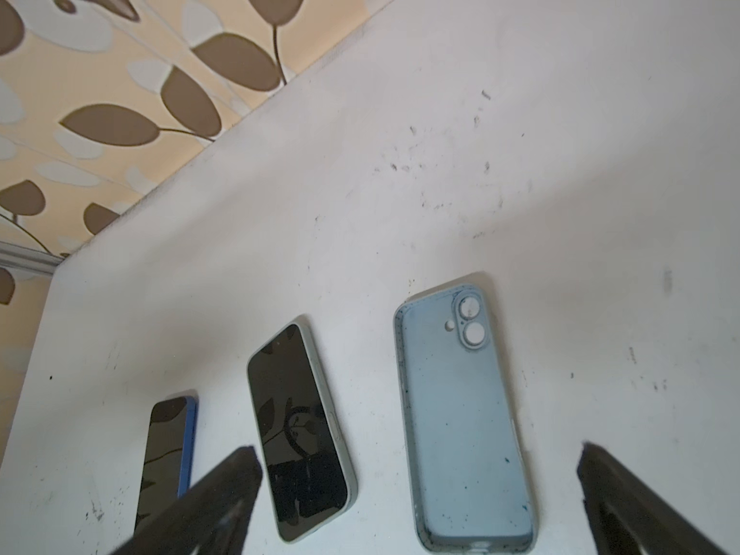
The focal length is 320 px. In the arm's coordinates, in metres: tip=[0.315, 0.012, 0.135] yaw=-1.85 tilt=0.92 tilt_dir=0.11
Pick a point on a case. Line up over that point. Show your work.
Case: pixel (460, 424)
Going straight down, the gripper lands at: (506, 441)
Gap right in the picture: about -0.029 m
Gap up in the picture: about 0.008 m
Picture right, in the arm's axes = (cos(yaw), sin(yaw)) = (cos(-1.85), sin(-1.85)) = (-0.276, -0.961)
Picture up, in the arm's axes = (-sin(yaw), cos(yaw)) = (0.961, -0.276)
Move = gap right * picture right + gap up * picture up = -0.029 * (-0.276, -0.961) + 0.008 * (0.961, -0.276) = (0.016, 0.026) m
New position = tip + move = (0.315, 0.012) + (0.016, 0.026) = (0.331, 0.038) m
Length of the move = sqrt(0.016^2 + 0.026^2) = 0.031 m
Lined up to begin with (within 0.02 m)? 0.031 >= 0.02, so no
